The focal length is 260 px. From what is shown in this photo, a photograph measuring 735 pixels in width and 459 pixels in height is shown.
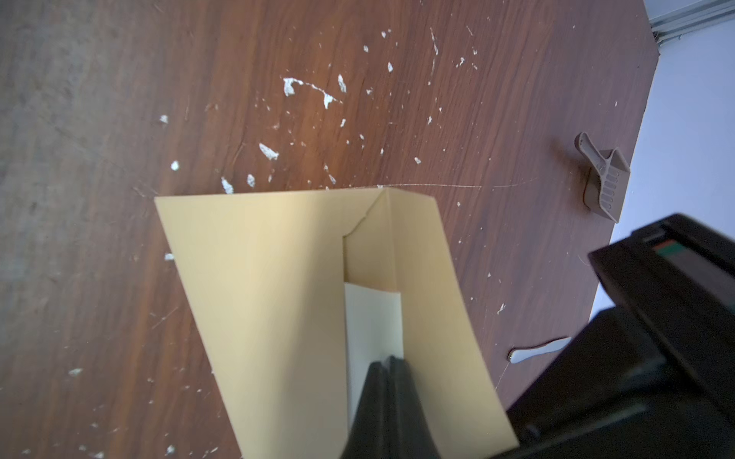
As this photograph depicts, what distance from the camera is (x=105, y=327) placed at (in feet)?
0.408

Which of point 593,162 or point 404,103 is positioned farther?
point 593,162

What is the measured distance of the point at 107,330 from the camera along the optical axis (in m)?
0.125

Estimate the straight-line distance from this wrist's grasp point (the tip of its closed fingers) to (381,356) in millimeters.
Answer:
7

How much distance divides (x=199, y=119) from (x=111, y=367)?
0.125 meters

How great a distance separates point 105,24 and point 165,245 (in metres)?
0.095

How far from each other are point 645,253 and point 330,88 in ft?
0.583

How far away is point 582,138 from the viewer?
32.7 cm

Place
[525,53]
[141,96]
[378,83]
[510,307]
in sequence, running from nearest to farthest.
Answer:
[141,96] → [378,83] → [525,53] → [510,307]

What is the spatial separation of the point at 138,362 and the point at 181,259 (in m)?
0.053

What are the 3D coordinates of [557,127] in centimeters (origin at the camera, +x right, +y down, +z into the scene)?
(23.5, -12.2, 32.8)

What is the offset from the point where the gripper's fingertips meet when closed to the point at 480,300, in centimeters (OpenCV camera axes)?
(12.1, 2.3, 19.7)

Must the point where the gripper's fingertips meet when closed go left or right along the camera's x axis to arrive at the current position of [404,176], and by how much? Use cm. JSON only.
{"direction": "right", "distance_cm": 2.6}

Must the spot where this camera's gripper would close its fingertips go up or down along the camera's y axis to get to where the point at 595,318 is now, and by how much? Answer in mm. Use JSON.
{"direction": "up", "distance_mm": 26}

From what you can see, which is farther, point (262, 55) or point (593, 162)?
point (593, 162)

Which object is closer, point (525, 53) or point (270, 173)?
point (270, 173)

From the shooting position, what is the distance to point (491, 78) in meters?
0.256

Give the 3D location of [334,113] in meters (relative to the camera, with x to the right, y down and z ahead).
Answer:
(-0.027, -0.076, 0.180)

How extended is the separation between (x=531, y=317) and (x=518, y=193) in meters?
0.173

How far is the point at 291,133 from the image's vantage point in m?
0.165

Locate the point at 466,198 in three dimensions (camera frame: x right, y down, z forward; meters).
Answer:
(0.094, -0.029, 0.258)

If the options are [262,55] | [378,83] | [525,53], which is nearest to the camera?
[262,55]

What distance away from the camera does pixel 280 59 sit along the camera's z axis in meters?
0.157

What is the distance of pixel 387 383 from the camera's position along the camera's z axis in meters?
0.081

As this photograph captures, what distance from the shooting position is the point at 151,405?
14.0 cm

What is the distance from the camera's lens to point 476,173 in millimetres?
263

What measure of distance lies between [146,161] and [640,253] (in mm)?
205
